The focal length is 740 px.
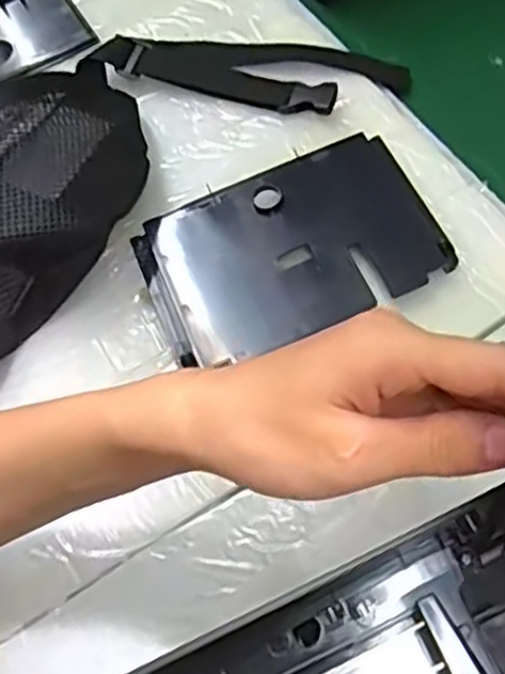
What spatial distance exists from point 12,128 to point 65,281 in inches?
3.97

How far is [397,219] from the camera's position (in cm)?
47.2

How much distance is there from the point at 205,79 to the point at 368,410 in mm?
392

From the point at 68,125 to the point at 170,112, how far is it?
10.3 cm

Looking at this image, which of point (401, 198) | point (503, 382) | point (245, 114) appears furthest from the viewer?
point (245, 114)

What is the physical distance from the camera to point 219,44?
572mm

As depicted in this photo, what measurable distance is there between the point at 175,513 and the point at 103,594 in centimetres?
5.4

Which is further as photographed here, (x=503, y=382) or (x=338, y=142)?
(x=338, y=142)

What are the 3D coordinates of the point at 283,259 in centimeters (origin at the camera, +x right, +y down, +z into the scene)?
(2.0, -5.0, 47.1)

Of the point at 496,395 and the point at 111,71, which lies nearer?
the point at 496,395

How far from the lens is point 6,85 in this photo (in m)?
0.51

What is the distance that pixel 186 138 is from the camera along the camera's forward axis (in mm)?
538

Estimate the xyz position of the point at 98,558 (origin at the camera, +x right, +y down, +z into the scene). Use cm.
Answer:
(-8.1, 11.7, 42.3)

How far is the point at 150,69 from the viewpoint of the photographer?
1.849ft

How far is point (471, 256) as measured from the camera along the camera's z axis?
0.46 m

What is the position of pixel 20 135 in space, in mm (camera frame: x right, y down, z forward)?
(-144, -127, 465)

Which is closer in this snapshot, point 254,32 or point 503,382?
point 503,382

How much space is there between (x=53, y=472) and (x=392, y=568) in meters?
0.14

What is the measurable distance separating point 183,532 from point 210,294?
141mm

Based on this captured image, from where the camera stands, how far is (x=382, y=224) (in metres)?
0.47

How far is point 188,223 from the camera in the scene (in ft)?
1.60

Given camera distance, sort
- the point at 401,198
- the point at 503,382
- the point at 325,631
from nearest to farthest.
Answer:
1. the point at 503,382
2. the point at 325,631
3. the point at 401,198

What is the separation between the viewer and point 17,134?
0.46 m
